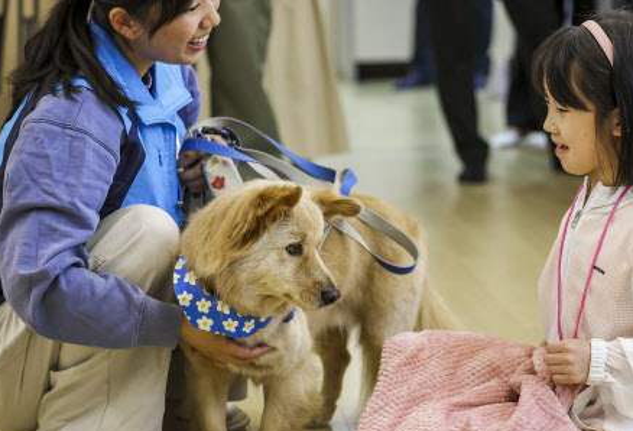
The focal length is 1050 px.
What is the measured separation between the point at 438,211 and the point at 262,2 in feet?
3.24

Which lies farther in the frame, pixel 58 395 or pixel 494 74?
pixel 494 74

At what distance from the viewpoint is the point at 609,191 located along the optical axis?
1661 mm

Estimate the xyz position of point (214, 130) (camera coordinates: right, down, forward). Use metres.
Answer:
(-0.20, -0.16, 2.05)

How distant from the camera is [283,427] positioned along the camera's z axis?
180cm

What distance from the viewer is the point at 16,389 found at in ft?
5.82

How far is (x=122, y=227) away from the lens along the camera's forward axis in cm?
171

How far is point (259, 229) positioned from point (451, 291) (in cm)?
133

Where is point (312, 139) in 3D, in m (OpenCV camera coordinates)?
(-0.01, -0.29, 4.06)

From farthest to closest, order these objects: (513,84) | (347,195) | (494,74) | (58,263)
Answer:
(494,74)
(513,84)
(347,195)
(58,263)

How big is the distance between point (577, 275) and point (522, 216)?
206 cm

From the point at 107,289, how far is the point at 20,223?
0.16 m

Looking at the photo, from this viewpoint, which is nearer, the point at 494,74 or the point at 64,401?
the point at 64,401

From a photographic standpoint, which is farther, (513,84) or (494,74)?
(494,74)

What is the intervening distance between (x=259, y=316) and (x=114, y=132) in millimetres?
375

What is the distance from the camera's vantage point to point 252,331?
166 cm

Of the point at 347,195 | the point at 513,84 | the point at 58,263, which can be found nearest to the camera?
the point at 58,263

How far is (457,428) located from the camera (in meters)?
1.56

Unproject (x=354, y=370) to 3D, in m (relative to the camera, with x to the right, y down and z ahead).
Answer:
(0.09, 0.34, 2.33)

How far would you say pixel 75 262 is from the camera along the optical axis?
160 centimetres

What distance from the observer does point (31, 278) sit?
1.55m

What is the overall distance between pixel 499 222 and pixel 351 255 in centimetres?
182

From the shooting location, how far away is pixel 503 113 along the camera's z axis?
633cm
